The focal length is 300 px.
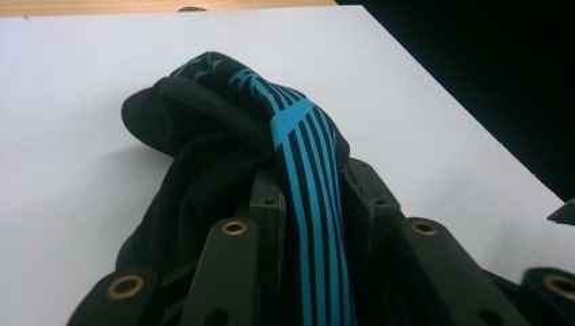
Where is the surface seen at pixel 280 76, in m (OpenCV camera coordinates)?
(-0.007, -0.081, 0.276)

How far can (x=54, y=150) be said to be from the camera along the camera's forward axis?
0.167m

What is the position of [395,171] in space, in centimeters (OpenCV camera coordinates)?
(9.6, 0.8, 26.2)

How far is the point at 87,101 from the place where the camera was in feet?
0.628

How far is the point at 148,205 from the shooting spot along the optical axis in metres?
0.169

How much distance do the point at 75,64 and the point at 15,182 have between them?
94 millimetres

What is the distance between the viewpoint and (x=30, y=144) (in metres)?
0.164

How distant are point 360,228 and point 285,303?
0.091 ft

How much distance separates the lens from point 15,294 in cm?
12.8

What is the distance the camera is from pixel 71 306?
0.436ft

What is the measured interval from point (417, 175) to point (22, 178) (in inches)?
11.17

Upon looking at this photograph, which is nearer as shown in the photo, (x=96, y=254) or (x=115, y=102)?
(x=96, y=254)

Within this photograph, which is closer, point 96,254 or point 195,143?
point 195,143

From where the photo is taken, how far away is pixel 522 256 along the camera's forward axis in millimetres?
262

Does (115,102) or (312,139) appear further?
(115,102)

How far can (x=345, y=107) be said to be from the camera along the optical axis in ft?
0.940

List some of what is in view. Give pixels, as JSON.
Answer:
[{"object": "blue band", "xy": [312, 204]}]

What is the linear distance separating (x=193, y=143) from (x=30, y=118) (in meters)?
0.130
